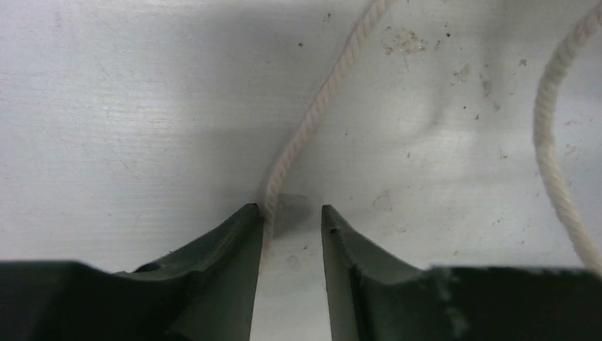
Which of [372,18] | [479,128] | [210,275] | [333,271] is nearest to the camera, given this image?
[210,275]

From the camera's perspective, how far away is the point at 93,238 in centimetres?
14.0

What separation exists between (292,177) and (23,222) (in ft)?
0.388

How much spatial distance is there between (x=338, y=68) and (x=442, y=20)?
5.0cm

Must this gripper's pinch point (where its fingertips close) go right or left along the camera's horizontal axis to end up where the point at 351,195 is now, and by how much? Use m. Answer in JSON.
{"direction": "right", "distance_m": 0.032}

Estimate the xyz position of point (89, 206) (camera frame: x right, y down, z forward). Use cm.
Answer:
(-9.2, 1.4, 13.3)

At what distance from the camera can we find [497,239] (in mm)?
199

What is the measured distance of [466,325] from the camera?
0.095 ft

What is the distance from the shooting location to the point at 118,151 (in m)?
0.126

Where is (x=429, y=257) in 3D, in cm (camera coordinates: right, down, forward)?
(8.2, 5.2, 19.3)

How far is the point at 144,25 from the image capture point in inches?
4.29

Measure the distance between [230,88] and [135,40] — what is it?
37 millimetres

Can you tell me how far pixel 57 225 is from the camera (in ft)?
0.440

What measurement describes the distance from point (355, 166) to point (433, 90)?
51mm

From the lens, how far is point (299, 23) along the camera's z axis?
0.391 feet

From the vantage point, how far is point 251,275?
0.413 ft

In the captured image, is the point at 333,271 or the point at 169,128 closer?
the point at 333,271

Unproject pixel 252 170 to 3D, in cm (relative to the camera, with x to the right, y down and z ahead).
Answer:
(-2.2, -0.2, 14.2)

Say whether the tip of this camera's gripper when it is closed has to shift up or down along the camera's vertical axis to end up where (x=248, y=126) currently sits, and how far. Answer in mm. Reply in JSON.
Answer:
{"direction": "up", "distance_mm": 37}

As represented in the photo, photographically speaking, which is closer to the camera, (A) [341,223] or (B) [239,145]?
(A) [341,223]

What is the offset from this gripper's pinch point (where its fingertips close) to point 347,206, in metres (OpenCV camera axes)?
(0.031, 0.000, 0.013)

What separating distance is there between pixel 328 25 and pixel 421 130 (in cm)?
6.8

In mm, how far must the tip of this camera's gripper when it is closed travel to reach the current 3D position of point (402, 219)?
69

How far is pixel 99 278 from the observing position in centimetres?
3.8

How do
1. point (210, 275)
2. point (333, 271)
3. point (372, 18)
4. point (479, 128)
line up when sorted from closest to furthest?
point (210, 275)
point (333, 271)
point (372, 18)
point (479, 128)
